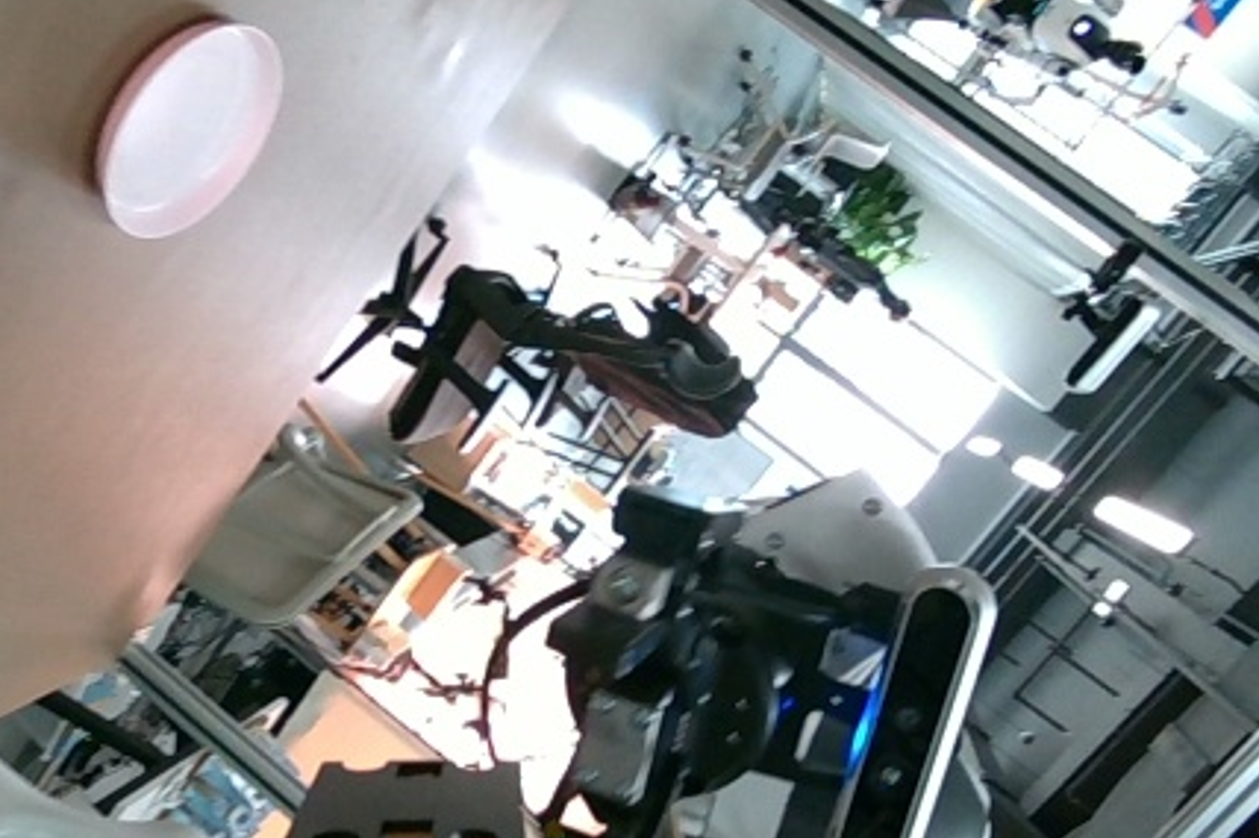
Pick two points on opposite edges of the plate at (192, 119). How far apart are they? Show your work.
Real span: about 18.1 cm
Edges: (132, 234), (237, 24)
Span in pixels = sqrt((237 - 132)^2 + (234 - 24)^2) = 235 px
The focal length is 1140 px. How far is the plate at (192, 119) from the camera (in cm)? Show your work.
Depth = focal length * real span / span in pixels = 1140 * 18.1 / 235 = 87.8 cm
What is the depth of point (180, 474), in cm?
135.2
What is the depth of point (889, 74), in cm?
121.8
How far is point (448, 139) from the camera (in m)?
1.354
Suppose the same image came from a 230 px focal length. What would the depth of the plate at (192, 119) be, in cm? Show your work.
Depth = focal length * real span / span in pixels = 230 * 18.1 / 235 = 17.7 cm
